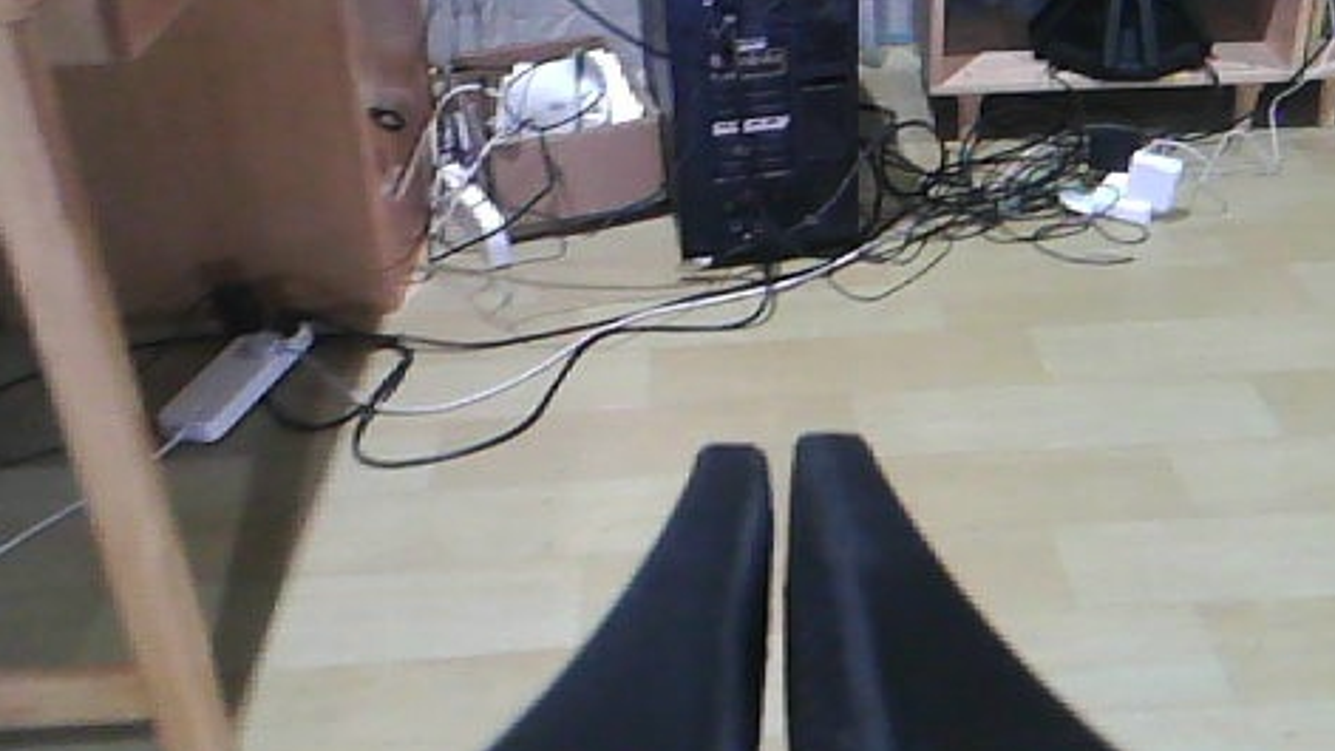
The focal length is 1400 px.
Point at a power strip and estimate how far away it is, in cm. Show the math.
Pixel: (205, 409)
Edge pixels: (175, 437), (284, 334)
Span in the image = √((284 - 175)² + (437 - 334)²) = 150 px
Real span ≈ 18.0 cm
Distance from the camera = focal length · real span / span in the image = 1400 · 18.0 / 150 = 168.0 cm
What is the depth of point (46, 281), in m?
0.985
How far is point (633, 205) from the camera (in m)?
2.081
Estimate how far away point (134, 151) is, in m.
1.747
